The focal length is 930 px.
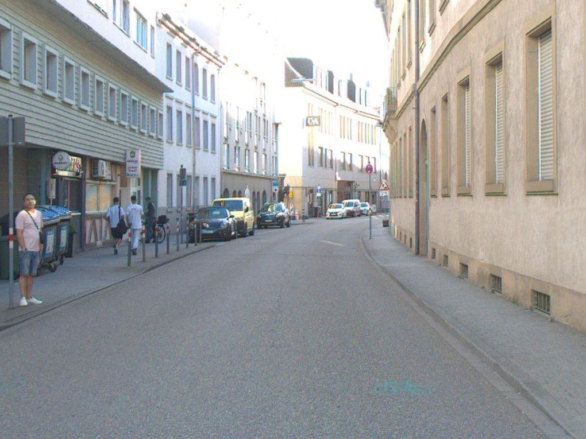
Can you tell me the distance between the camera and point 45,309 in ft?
47.7

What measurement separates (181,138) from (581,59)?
37.9 metres

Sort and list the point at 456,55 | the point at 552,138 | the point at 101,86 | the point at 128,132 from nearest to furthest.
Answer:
1. the point at 552,138
2. the point at 456,55
3. the point at 101,86
4. the point at 128,132

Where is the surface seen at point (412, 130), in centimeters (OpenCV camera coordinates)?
(407, -290, 3154)

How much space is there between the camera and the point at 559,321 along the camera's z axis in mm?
11843

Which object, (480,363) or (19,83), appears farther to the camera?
(19,83)

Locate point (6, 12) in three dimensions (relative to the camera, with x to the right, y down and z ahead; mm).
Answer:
(-6452, -4444, 20911)

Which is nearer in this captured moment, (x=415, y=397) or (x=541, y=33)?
(x=415, y=397)

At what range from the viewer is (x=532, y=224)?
13.5m

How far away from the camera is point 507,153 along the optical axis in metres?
14.8

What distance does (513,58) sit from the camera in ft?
47.2

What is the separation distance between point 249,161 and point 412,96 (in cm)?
3744

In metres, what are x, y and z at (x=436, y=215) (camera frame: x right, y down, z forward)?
(3.77, -0.10, 24.35)

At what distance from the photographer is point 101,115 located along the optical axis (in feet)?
99.2

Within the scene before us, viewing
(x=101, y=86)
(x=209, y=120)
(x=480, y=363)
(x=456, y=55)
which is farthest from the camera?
(x=209, y=120)

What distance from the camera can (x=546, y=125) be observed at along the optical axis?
13314mm

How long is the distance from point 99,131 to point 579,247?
70.5 feet

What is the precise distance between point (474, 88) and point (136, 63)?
18.4 meters

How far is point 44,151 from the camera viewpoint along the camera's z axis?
25162 millimetres

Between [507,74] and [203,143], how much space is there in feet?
127

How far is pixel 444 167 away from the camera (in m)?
22.1

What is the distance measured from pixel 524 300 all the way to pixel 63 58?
53.5ft

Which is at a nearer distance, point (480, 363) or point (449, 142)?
point (480, 363)
